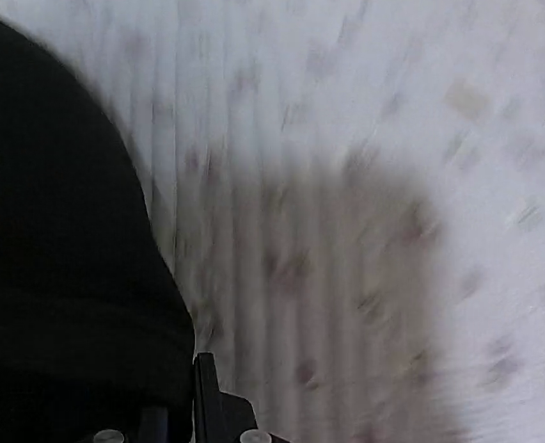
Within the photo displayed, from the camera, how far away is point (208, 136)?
175mm

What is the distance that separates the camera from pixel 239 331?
149 mm

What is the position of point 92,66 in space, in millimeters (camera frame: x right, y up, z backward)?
(-93, 87, -189)

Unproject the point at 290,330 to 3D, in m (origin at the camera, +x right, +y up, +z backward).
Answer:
(0.008, -0.041, -0.149)

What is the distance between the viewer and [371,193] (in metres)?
0.167

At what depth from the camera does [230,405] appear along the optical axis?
0.302ft

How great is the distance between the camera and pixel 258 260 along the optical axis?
0.517 feet

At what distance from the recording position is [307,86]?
7.25 inches

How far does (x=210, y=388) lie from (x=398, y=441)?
0.088 meters

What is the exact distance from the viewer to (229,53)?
0.190m

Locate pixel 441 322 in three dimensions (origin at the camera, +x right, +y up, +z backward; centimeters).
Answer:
(7.3, -4.0, -15.4)

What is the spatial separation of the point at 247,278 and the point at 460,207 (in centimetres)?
10.3

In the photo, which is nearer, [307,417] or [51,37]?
[307,417]

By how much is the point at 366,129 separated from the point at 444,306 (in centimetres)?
8.4

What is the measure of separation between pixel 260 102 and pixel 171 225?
0.071m

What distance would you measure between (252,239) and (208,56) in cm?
9.9

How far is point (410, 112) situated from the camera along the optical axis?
0.592ft

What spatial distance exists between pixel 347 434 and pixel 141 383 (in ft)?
0.271

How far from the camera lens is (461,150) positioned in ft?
0.576
